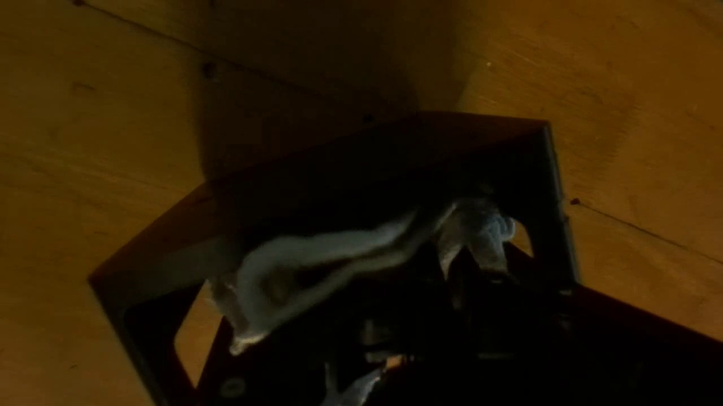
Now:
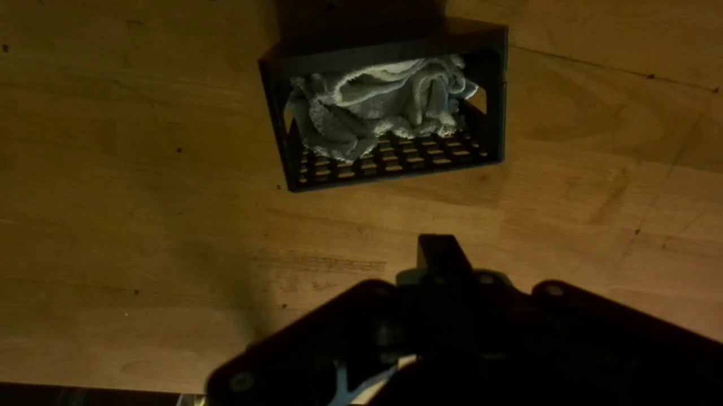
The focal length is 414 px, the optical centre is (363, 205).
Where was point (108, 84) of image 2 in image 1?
[16, 163]
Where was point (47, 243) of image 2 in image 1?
out of view
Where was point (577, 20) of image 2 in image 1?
[666, 189]
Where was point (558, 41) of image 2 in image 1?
[641, 210]
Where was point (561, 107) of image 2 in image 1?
[633, 290]
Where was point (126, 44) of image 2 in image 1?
[62, 114]
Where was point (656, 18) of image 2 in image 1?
out of view
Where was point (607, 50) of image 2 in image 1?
[694, 230]
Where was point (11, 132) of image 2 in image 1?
out of view
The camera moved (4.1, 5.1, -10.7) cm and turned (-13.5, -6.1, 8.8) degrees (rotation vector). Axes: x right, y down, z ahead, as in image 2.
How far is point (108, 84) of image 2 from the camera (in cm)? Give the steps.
Same point in image 1: (16, 163)
Lens distortion: small
Without the rotation = (16, 163) rotated by (13.5, 6.1, -8.8) degrees = (65, 117)
Disparity in x = 65 − 108 = -43 px
Pixels from centre = 65 − 363 = -298 px
Depth = (focal length × move right − pixels from centre × move ahead) / disparity = (414 × 4.1 − (-298) × (-10.7)) / (-43) = (1697.4 − 3188.6) / (-43) = -1491.2 / (-43) = 34.7 cm
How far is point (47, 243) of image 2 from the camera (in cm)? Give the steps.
Same point in image 1: out of view, so can't triangulate
Depth by eye ≈ 40.5 cm
